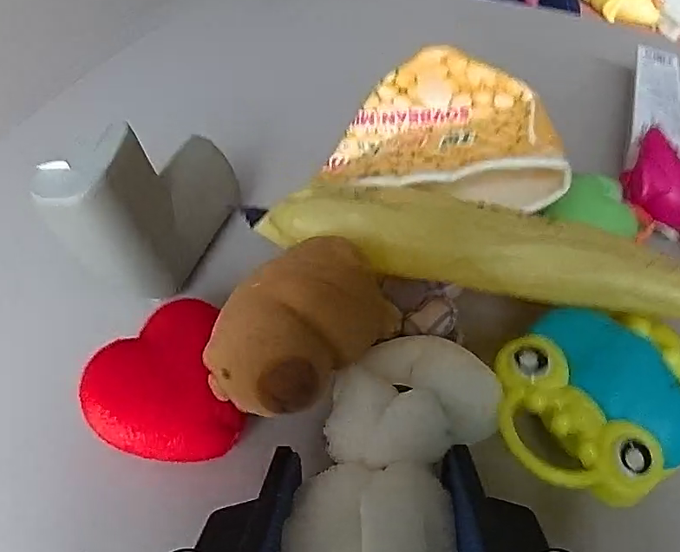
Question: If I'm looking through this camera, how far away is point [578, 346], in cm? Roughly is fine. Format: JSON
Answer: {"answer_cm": 12}

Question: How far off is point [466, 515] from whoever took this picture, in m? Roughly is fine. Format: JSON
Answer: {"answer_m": 0.09}

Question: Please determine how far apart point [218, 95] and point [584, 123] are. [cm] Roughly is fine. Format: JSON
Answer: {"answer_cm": 20}

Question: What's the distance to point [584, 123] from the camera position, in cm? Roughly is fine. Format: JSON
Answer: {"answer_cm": 25}

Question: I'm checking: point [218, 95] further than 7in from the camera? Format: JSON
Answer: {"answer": true}

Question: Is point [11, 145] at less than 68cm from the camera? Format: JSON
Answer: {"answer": true}

